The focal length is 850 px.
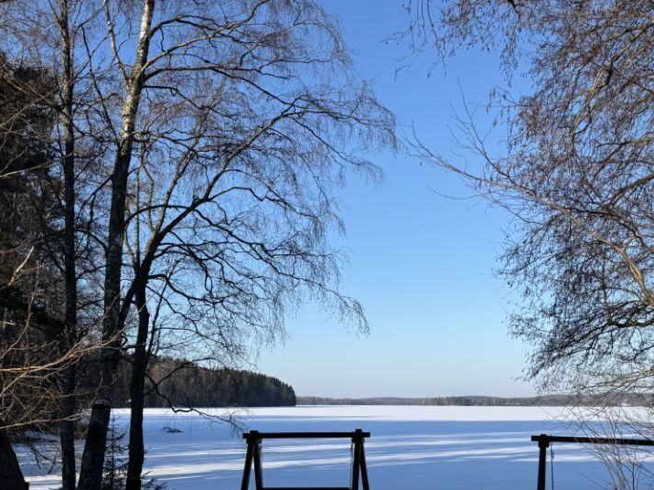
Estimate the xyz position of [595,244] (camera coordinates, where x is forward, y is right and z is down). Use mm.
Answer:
(8563, 2786, -6)

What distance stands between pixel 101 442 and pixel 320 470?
1086cm

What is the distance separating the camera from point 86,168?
498 inches

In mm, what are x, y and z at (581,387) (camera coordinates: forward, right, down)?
(8402, 2588, 1450)

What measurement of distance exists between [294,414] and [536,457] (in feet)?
158

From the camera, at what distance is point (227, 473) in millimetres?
21535

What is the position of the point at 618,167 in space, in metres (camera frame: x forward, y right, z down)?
(8.09, 2.86, -0.76)

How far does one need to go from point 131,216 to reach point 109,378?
7.76 ft

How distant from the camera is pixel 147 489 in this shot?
1349 cm

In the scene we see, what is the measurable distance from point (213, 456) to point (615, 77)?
75.0 ft

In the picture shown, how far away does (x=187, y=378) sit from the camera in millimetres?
15387

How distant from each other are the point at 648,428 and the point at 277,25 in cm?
885

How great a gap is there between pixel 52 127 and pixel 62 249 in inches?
72.7

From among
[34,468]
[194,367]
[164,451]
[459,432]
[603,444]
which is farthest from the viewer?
[459,432]

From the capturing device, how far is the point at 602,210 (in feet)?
23.9

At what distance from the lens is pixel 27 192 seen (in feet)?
41.1

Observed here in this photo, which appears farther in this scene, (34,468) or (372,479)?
(34,468)

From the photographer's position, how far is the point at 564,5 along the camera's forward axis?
8.18m

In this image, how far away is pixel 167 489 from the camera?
57.0 feet

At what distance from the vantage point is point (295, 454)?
28.4 meters

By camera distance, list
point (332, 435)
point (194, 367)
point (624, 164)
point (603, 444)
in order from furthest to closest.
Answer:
point (194, 367), point (332, 435), point (624, 164), point (603, 444)

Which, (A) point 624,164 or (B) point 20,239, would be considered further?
(B) point 20,239
